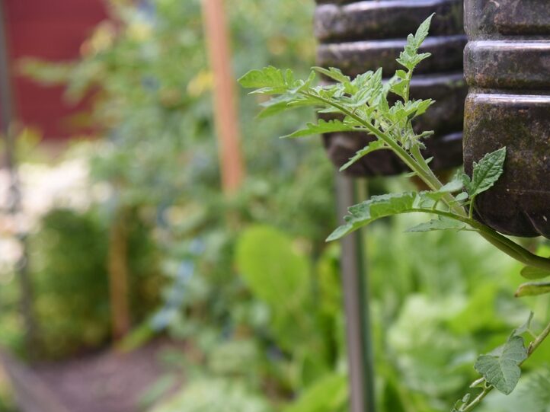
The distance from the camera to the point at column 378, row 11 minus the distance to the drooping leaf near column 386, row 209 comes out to fifteen centimetres.
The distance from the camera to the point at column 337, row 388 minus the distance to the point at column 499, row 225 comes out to seventy-one centimetres.
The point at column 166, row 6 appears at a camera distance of one hundred ninety-three centimetres.
